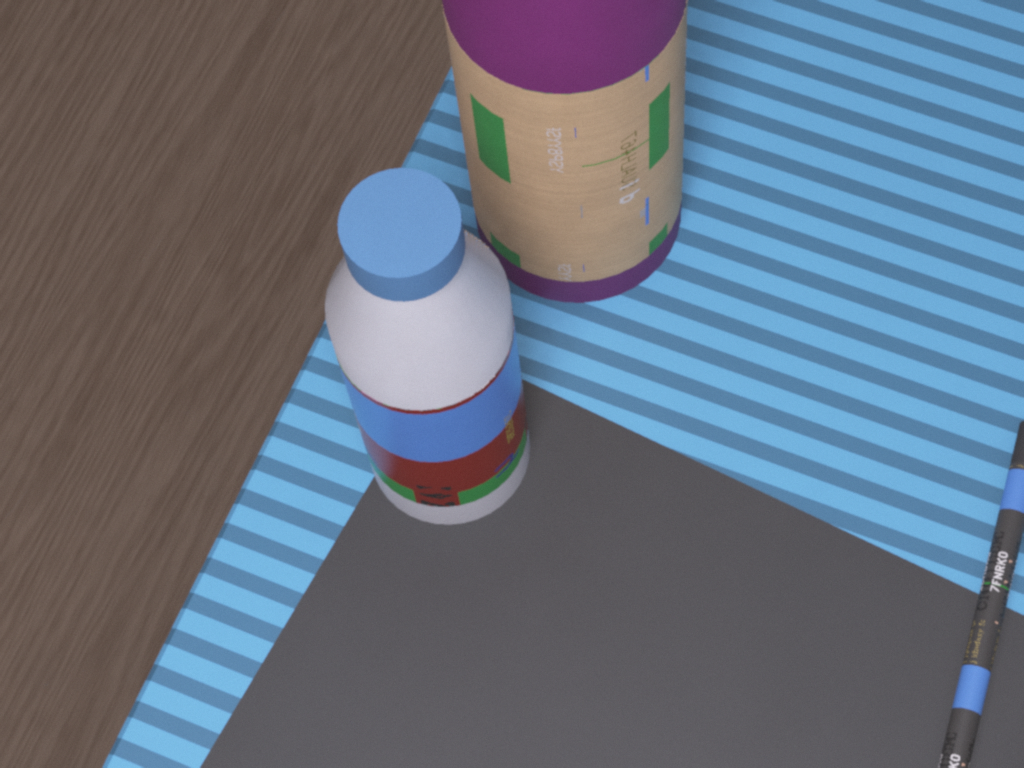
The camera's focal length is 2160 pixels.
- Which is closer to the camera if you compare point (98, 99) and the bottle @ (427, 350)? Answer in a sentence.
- Between point (98, 99) and the bottle @ (427, 350), the one more in the foreground is the bottle @ (427, 350).
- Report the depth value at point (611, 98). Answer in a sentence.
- The distance from the camera to point (611, 98) is 565 millimetres.
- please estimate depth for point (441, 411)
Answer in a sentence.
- Along the camera's viewing axis, point (441, 411) is 566 millimetres out.
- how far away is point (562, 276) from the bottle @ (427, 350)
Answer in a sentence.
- A string stretched from the bottle @ (427, 350) to point (562, 276) would measure 121 millimetres.
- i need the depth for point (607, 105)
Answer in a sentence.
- From the lens, point (607, 105) is about 567 millimetres away.
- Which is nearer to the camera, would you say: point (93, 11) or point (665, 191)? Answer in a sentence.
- Point (93, 11) and point (665, 191) differ in depth, and the closer of them is point (665, 191).
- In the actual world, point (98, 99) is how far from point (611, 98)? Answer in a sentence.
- The distance from point (98, 99) to point (611, 98) is 1295 millimetres.
